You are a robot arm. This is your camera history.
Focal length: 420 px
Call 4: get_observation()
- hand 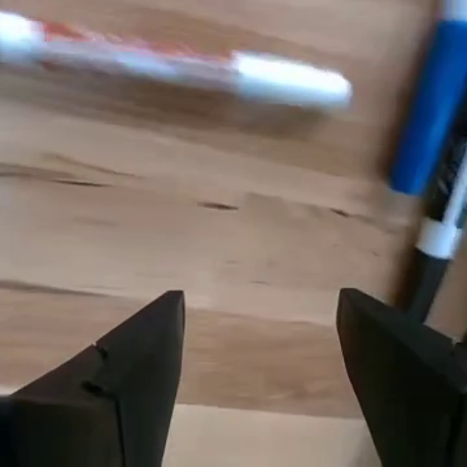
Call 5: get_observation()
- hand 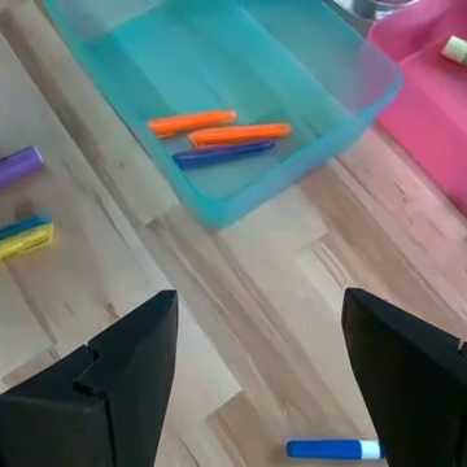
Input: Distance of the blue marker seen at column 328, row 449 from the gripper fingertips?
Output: 20.6 cm.
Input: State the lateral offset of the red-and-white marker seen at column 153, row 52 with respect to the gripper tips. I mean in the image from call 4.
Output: Left 2.9 cm.
